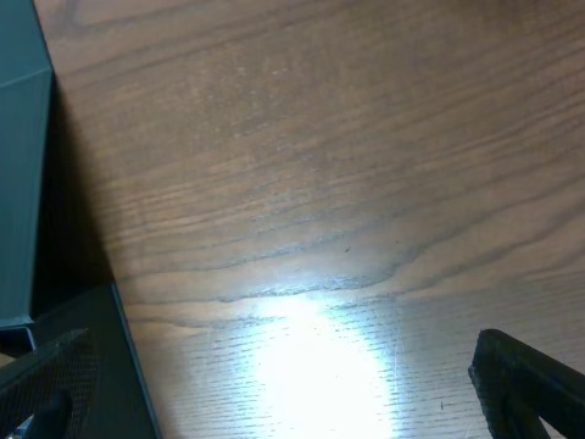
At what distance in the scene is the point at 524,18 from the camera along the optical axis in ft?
0.74

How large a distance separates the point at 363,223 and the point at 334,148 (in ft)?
0.17

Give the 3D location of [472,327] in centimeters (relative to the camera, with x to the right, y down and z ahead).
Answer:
(11.8, 7.1, 26.1)

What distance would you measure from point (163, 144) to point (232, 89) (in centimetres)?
6.3

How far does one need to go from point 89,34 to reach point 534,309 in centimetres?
35.1

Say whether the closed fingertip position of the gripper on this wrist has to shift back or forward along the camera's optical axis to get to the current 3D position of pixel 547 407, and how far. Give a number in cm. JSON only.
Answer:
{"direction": "back", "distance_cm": 2.4}

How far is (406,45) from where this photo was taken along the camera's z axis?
0.24 metres

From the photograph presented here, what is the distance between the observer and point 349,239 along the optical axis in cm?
26.6

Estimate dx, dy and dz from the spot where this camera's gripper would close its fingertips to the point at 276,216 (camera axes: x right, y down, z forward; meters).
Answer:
(-0.009, -0.037, 0.178)

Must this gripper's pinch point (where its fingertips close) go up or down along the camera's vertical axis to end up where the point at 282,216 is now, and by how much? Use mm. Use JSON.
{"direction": "up", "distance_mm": 37}

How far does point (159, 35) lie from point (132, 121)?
6.1cm

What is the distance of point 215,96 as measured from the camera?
265mm

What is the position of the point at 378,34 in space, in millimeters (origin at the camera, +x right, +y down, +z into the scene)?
(52, -112, 240)

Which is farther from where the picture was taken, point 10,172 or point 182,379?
point 182,379

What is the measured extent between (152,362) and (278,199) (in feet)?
0.56

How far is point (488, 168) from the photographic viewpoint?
0.24 meters

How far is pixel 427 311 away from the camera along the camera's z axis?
0.27 m

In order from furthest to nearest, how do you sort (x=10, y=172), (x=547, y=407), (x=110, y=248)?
1. (x=110, y=248)
2. (x=10, y=172)
3. (x=547, y=407)

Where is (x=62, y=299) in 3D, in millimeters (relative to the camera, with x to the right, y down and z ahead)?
(-163, 57, 274)

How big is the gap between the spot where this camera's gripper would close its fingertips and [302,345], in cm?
20.0

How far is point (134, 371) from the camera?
0.31 m

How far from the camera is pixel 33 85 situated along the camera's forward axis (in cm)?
28.3

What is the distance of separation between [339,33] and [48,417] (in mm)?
239

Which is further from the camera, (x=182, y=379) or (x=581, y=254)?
(x=182, y=379)

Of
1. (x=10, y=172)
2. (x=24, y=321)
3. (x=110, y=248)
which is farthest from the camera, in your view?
(x=110, y=248)

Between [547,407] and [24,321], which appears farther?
[24,321]

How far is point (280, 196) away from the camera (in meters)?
0.27
